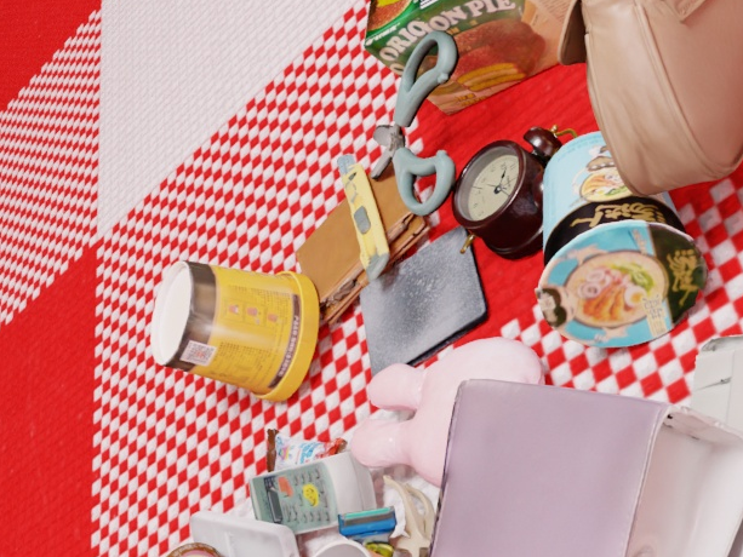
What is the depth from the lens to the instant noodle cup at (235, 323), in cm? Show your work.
Opposite edges: (151, 329), (319, 329)
Real span across the line of sight ≈ 14.8 cm
Span in pixels = 319 - 151 = 168 px
Focal length ≈ 1110 px
Distance = focal length * real span / span in pixels = 1110 * 14.8 / 168 = 97.8 cm
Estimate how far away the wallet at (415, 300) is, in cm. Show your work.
Opposite edges: (366, 342), (478, 271)
Real span across the line of sight ≈ 10.9 cm
Span in pixels = sqrt((478 - 366)^2 + (342 - 271)^2) = 133 px
Distance = focal length * real span / span in pixels = 1110 * 10.9 / 133 = 91.0 cm
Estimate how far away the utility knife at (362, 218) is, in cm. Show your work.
Opposite edges: (350, 154), (380, 275)
Real span across the line of sight ≈ 10.9 cm
Span in pixels = sqrt((380 - 350)^2 + (275 - 154)^2) = 125 px
Distance = focal length * real span / span in pixels = 1110 * 10.9 / 125 = 96.8 cm
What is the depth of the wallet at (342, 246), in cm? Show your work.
Opposite edges: (320, 317), (428, 220)
Real span across the line of sight ≈ 13.0 cm
Span in pixels = sqrt((428 - 320)^2 + (317 - 220)^2) = 145 px
Distance = focal length * real span / span in pixels = 1110 * 13.0 / 145 = 99.5 cm
